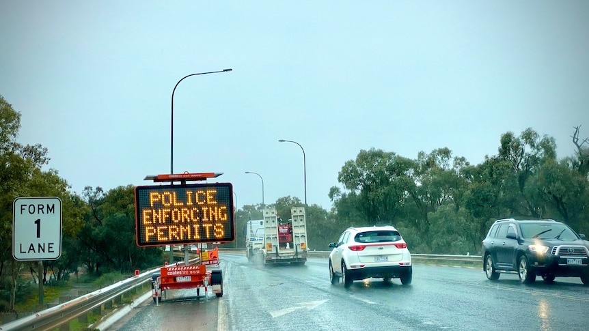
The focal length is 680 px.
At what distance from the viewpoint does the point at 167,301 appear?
19438mm

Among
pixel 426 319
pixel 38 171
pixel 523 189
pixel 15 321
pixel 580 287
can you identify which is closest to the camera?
pixel 15 321

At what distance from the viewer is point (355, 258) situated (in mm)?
19453

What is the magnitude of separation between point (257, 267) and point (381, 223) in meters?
36.8

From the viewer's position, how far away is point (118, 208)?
6819cm

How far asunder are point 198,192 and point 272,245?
990 inches

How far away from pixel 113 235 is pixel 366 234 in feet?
165

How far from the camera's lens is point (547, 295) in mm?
15219

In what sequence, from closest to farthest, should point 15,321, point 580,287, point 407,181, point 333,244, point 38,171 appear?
1. point 15,321
2. point 580,287
3. point 333,244
4. point 38,171
5. point 407,181

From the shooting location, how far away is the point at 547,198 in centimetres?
4875

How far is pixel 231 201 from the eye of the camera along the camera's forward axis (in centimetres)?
1900

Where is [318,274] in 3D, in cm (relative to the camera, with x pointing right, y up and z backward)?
(103, -473, -2958)

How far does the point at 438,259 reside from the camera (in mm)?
37031

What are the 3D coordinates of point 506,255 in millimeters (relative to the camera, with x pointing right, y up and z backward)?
(6195, -2634, -19844)

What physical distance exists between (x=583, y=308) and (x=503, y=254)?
746cm

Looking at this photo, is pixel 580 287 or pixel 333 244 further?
pixel 333 244

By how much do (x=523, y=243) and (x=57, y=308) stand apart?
1305cm

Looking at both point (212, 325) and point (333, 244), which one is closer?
point (212, 325)

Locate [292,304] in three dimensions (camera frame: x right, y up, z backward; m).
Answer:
(-0.06, -3.27, -15.92)

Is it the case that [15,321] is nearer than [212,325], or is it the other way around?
[15,321]

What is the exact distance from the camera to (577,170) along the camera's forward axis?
47.9 meters

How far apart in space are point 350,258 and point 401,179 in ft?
195

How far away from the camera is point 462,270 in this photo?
28703mm
